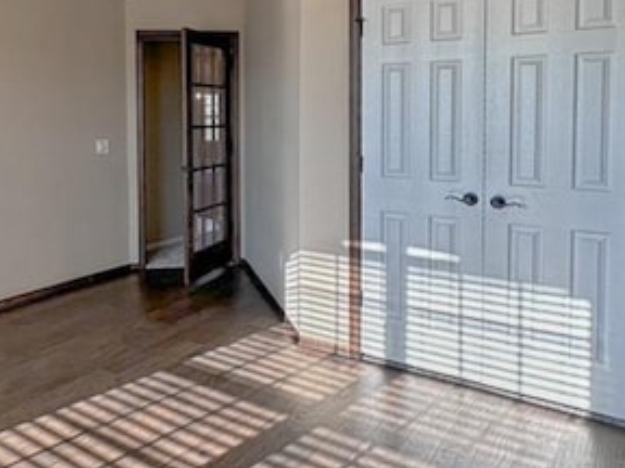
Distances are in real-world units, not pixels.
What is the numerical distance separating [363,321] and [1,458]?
1.99 m

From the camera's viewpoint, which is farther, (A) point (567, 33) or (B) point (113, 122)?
(B) point (113, 122)

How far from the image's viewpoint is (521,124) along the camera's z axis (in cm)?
317

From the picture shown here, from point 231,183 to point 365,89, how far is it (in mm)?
2670

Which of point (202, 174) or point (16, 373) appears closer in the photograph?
point (16, 373)

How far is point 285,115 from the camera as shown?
4116 mm

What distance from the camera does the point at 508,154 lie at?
127 inches

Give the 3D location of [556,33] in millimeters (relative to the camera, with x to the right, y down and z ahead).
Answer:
(1067, -908, 3036)

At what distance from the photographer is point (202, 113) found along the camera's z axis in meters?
5.60

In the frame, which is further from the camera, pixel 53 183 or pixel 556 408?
pixel 53 183

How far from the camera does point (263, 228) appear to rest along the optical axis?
5.16 meters

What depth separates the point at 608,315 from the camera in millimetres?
3110

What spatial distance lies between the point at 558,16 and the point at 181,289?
133 inches

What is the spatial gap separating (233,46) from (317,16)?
91.2 inches

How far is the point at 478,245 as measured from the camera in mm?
3358

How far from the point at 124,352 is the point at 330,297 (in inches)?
50.0

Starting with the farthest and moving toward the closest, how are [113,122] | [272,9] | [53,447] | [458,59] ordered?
[113,122]
[272,9]
[458,59]
[53,447]

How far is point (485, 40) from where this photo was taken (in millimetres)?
3192

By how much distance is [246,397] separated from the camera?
328cm

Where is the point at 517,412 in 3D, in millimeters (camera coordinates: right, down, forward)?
(922, 817, 3268)

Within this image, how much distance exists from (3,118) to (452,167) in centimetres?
313

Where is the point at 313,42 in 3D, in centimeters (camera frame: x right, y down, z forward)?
(-1, -110, 366)

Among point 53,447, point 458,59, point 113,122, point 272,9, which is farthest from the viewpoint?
point 113,122
